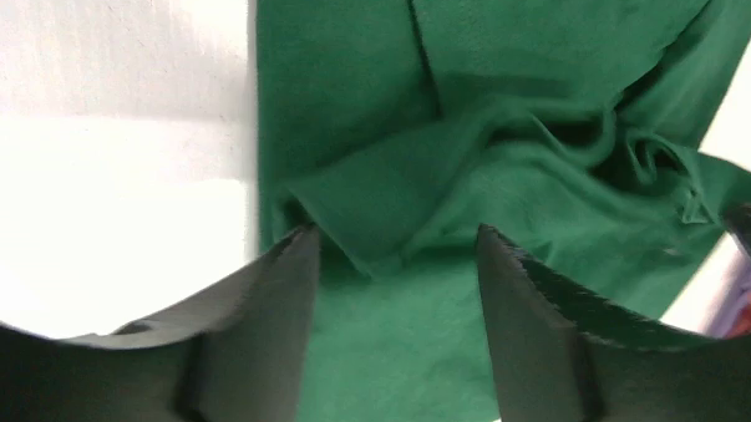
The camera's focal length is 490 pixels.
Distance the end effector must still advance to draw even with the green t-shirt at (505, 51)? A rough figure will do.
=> approximately 7 cm
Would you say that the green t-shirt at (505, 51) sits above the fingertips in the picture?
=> yes
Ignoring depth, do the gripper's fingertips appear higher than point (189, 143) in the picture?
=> no
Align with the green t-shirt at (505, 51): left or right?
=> right
